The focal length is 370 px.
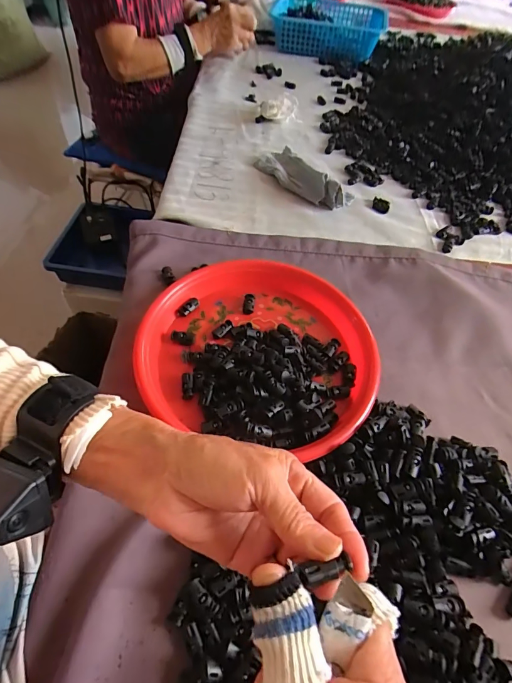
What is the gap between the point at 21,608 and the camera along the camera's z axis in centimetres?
27.7

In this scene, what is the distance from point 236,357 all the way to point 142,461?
0.634ft

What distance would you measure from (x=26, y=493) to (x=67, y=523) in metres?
0.144

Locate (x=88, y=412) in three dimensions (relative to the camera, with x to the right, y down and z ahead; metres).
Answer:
(-0.103, 0.043, 0.228)

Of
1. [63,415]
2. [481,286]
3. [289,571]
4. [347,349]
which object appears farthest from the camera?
[481,286]

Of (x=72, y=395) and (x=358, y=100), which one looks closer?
(x=72, y=395)

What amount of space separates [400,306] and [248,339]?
20.6 centimetres

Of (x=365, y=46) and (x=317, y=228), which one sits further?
(x=365, y=46)

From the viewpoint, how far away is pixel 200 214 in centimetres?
56.7

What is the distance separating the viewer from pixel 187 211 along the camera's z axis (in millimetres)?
565

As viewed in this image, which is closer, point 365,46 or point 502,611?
point 502,611

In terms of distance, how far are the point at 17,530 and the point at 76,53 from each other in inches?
45.67

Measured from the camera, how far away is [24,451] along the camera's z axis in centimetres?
22.6

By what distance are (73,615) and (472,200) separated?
29.99 inches

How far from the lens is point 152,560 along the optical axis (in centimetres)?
30.3

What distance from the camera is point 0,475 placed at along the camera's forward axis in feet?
0.686

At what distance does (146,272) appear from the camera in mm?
485

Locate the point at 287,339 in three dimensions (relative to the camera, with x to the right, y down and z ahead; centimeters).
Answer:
(3.5, -0.2, 42.0)

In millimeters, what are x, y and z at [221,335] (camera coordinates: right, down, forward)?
(-39, -7, 429)

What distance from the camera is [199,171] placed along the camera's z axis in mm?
640

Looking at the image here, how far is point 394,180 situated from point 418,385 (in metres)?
0.420

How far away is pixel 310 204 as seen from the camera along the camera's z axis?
601mm

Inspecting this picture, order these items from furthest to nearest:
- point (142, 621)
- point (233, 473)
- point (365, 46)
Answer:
point (365, 46), point (142, 621), point (233, 473)
